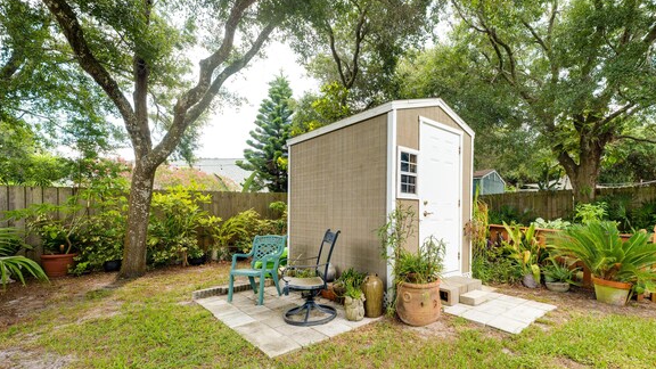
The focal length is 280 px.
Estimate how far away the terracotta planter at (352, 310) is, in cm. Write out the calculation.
Edges: (353, 297), (353, 321)
True size ≈ 28.2 cm
Size in pixels = 321 − 297 = 24 px
Depth = focal length × true size / size in pixels = 280 × 28.2 / 24 = 329.0 cm
